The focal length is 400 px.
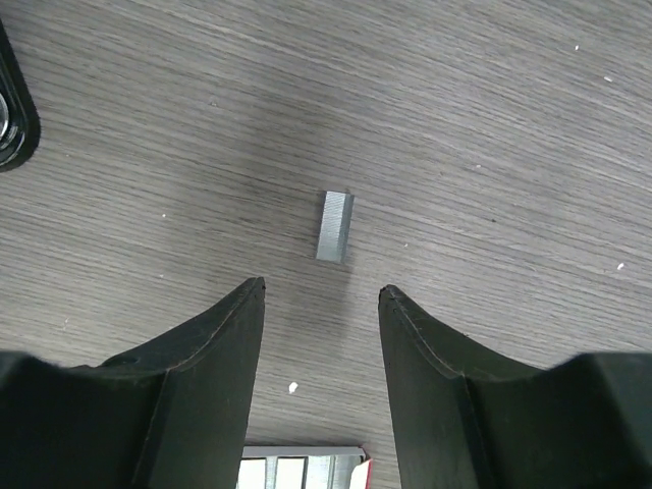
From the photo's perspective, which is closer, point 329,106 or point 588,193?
point 329,106

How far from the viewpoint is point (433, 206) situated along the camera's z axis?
18.3 cm

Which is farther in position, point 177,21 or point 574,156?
point 574,156

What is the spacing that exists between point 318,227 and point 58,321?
11.8 centimetres

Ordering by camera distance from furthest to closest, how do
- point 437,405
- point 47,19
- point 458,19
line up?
point 458,19 > point 47,19 > point 437,405

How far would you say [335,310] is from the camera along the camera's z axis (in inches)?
7.20

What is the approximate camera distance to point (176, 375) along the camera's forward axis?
0.065 m

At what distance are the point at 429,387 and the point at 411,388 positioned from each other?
0.017 meters

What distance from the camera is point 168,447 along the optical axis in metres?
0.064

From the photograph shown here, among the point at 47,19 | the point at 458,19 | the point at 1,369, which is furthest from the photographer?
the point at 458,19

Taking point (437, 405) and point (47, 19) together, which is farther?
point (47, 19)

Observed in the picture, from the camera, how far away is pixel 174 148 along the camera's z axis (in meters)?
0.165

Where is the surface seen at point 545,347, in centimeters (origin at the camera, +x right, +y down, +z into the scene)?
(11.0, 5.2, 20.0)

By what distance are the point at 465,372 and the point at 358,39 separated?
0.150 m

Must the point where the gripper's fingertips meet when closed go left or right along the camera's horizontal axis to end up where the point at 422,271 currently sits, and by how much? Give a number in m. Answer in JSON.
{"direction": "right", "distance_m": 0.047}

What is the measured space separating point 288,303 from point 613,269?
0.164m

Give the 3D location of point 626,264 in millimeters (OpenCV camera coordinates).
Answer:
(151, 10, 200)

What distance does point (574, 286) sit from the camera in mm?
198

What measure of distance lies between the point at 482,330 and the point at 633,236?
91 millimetres

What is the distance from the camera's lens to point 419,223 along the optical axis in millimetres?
183

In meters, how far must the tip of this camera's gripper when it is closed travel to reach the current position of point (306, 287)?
0.031

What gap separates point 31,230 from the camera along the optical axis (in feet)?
0.531

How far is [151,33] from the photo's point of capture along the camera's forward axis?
6.23 inches

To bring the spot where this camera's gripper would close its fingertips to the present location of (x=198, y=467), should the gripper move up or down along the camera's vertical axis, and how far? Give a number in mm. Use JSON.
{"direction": "down", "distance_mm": 26}

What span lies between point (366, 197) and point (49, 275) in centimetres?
13.8

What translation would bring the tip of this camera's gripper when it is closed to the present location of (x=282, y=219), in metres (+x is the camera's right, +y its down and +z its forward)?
(-0.017, -0.029, 0.025)

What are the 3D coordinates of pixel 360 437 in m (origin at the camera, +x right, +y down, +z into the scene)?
(0.016, 0.094, 0.193)
